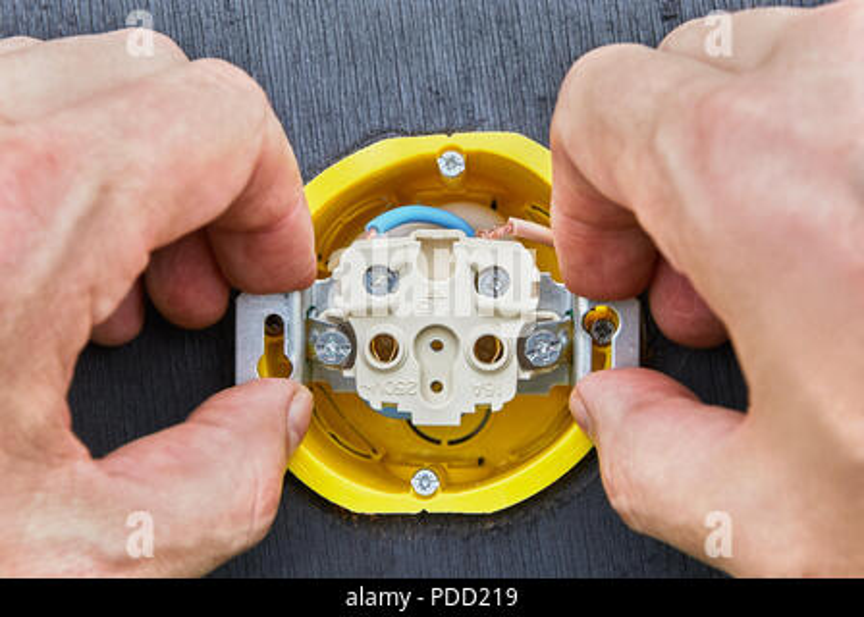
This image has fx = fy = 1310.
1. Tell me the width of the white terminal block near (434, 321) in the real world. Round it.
4cm
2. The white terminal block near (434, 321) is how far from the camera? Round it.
24cm
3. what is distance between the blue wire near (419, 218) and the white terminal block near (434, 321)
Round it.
3cm
